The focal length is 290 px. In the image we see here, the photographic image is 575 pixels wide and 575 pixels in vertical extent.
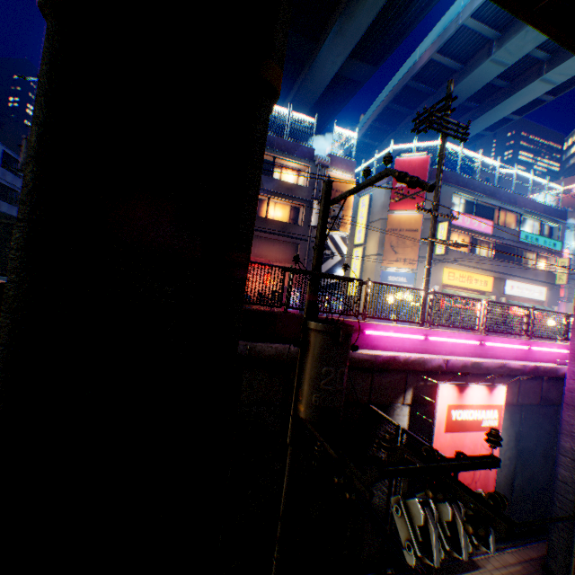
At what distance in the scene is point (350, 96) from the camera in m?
34.2

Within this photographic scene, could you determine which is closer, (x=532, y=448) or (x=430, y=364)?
(x=430, y=364)

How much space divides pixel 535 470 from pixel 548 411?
2138 millimetres

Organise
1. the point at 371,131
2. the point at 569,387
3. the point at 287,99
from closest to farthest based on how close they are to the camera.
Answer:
the point at 569,387 → the point at 287,99 → the point at 371,131

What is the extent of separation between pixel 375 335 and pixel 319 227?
415cm

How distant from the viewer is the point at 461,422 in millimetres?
8234

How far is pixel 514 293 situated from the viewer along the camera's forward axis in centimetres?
2570

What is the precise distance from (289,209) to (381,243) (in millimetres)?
8085

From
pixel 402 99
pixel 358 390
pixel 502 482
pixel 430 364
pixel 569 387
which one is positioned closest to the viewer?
pixel 358 390

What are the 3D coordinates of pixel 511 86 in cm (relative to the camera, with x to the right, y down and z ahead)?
(2154, -1929, 2762)

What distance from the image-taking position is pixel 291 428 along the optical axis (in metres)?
5.59

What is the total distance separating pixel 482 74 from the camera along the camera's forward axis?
83.4ft

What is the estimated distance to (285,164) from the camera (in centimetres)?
2222

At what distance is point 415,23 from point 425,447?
33622 mm

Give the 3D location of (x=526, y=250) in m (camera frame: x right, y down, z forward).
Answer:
(21.74, -3.39, 26.11)

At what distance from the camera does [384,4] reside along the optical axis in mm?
21797

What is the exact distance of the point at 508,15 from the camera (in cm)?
2177

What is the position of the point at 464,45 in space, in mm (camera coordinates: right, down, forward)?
(15246, -20910, 24828)

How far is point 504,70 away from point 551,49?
320 cm

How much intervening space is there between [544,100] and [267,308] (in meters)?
35.5

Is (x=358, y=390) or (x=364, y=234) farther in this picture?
(x=364, y=234)

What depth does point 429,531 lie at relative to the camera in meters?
2.31

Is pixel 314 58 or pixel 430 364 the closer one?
pixel 430 364
